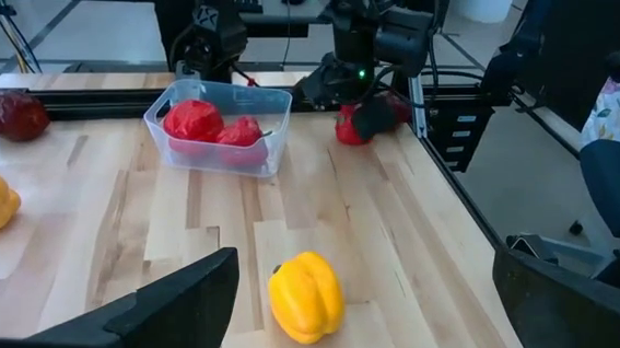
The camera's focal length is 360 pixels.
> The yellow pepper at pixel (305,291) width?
Something like 0.071 m.
